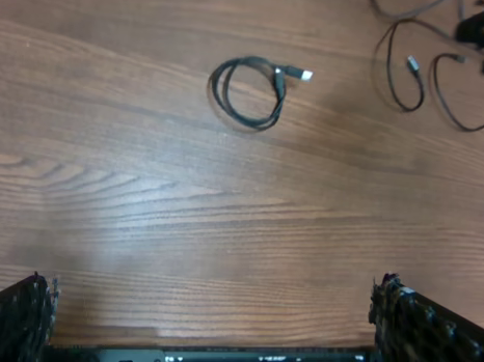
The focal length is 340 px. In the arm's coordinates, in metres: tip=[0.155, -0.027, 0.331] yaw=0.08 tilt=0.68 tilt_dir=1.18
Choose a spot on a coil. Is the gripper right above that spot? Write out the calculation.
Coil: pixel (249, 89)
Going straight down, the gripper lands at: (117, 238)
Gap right in the picture ≈ 0.178 m
Gap up in the picture ≈ 0.218 m
Picture right, in the arm's axes = (cos(yaw), sin(yaw)) = (cos(0.08), sin(0.08)) = (0.997, 0.080)
Picture up, in the arm's axes = (-sin(yaw), cos(yaw)) = (-0.080, 0.997)
Move = gap right × picture right + gap up × picture up = 0.178 × (0.997, 0.080) + 0.218 × (-0.080, 0.997) = (0.160, 0.232) m
Goal = tip + move = (0.155, -0.027) + (0.160, 0.232) = (0.315, 0.205) m
Length of the move = √(0.160² + 0.232²) = 0.282 m
Lined up (within 0.02 m)? 0.282 ≥ 0.02, so no
